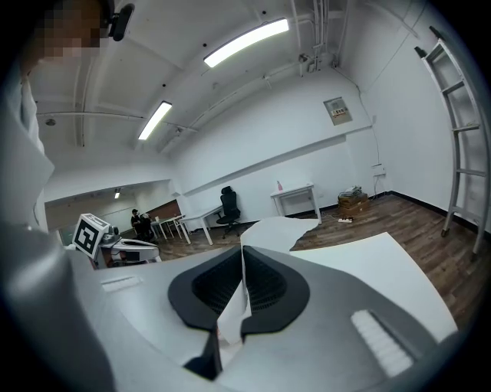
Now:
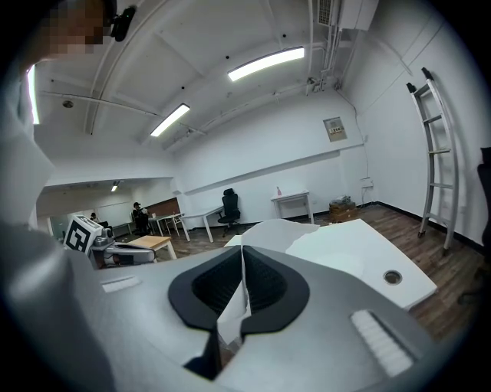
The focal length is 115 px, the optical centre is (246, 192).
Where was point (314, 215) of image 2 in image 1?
[321, 210]
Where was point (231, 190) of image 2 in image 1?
[229, 188]
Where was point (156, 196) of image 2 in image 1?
[157, 199]
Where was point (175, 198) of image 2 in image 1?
[175, 200]
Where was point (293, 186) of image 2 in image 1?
[295, 179]
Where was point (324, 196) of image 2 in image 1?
[332, 188]
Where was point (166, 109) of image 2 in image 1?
[151, 110]
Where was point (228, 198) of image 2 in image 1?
[226, 197]
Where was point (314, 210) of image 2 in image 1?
[320, 204]
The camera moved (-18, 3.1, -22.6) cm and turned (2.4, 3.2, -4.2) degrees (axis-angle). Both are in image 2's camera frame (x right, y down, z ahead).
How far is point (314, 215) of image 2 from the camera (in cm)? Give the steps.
Same point in image 1: (321, 210)
Lens distortion: too large to triangulate
Depth by eye ~ 228.8 cm
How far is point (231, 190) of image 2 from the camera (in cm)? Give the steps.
Same point in image 1: (229, 188)
Lens distortion: small
Without the rotation = (229, 188) rotated by (-2.4, -3.2, 4.2) degrees = (223, 191)
Shift in x = 223 - 231 = -8 px, too small to triangulate
Depth by eye ~ 290.1 cm
